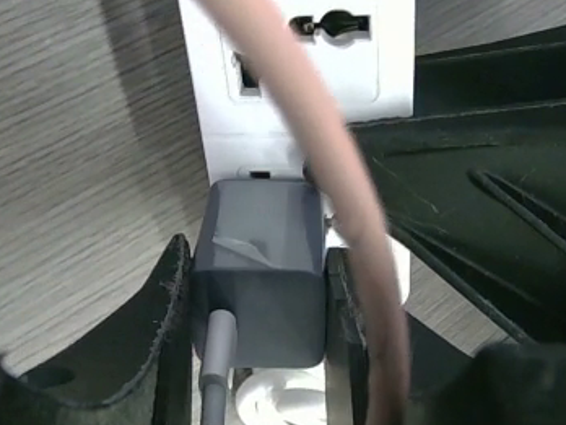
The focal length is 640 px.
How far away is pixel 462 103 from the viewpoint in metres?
0.164

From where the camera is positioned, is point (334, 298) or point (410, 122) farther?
point (410, 122)

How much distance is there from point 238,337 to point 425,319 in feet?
0.521

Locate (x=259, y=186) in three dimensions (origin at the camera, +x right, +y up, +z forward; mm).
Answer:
(-5, 6, 148)

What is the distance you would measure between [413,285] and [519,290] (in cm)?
11.4

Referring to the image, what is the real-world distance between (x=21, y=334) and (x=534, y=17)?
206 mm

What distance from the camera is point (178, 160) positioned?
0.176 meters

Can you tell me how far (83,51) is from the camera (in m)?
0.150

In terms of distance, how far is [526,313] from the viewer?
147mm

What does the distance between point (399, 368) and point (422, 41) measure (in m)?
0.155

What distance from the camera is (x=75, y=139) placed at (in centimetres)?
15.8

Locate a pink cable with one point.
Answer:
[251,28]

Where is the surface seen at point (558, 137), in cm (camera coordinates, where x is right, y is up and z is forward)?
(5.3, 1.5, 12.3)

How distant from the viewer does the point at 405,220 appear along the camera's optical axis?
0.146m

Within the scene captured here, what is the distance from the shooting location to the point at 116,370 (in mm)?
77

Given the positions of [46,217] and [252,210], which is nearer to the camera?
[252,210]

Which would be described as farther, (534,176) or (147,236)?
(147,236)

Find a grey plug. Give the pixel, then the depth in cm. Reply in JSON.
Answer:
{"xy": [262, 274], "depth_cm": 12.8}

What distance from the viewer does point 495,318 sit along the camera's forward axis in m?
0.148
